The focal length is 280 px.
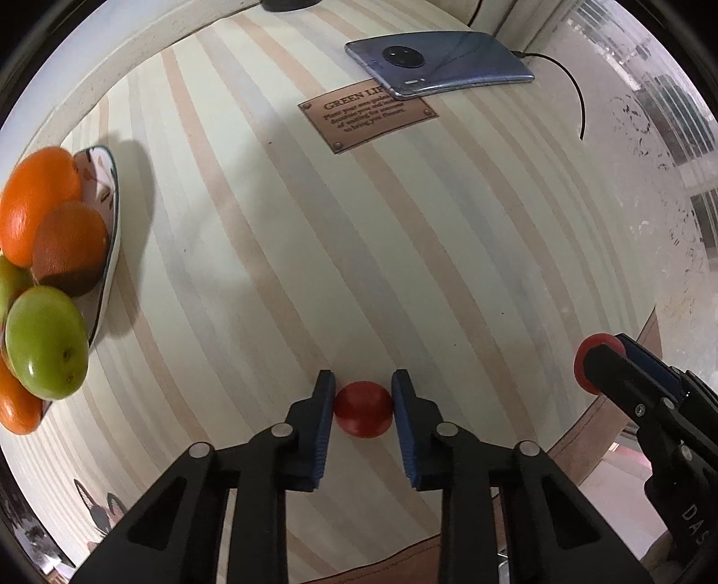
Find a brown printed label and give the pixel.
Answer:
[366,115]

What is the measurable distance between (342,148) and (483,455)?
0.468ft

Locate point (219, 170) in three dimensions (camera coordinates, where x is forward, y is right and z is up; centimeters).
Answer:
(12.1, -7.6, 7.2)

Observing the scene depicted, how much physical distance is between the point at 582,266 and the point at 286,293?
0.18 metres

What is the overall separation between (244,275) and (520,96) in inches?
8.90

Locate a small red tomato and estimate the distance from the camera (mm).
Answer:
(364,410), 106 mm

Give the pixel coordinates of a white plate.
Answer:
[111,234]

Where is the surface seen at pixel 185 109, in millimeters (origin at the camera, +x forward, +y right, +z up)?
(120, -117, 130)

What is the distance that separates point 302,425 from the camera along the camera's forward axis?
79mm

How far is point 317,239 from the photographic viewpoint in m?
0.12

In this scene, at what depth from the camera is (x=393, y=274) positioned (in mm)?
125

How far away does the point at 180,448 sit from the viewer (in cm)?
11.5

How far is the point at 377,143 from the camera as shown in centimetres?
12.6

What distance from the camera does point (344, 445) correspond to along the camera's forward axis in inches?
4.76

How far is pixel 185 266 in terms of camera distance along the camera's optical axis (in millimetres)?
118

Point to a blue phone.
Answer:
[440,63]

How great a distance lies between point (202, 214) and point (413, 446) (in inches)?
5.47

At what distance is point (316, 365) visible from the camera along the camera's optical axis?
0.398 ft
